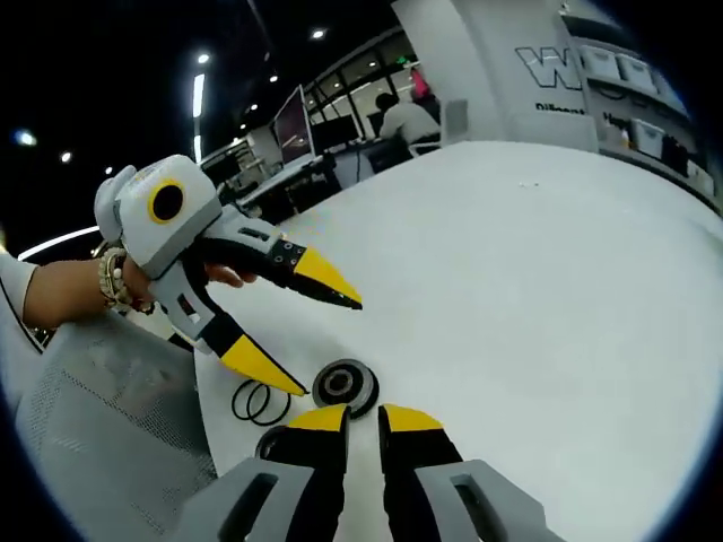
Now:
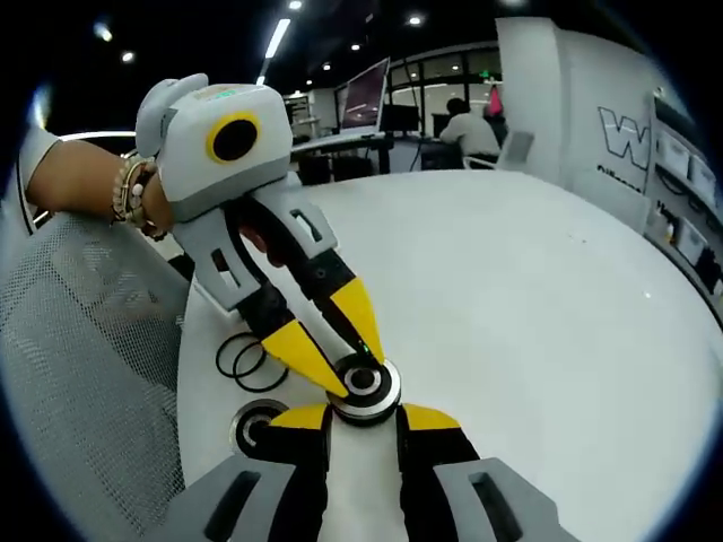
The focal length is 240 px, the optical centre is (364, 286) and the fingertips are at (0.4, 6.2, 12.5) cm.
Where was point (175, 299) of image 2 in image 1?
[185, 372]
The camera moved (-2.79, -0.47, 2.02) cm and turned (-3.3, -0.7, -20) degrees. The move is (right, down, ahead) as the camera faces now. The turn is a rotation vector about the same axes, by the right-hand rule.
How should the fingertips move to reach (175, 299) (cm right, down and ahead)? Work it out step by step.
Match in image 1: (185, 372)
Lens distortion: too large to triangulate
Depth ≈ 21.5 cm
Right of the camera ≈ -22.0 cm
Down from the camera ≈ 1.5 cm
From the fingertips = (right, down, depth) − fingertips = (-22.0, 1.5, 21.5) − (0.4, 6.2, 12.5) = (-22.4, -4.7, 9.0) cm
Between the fingers? no
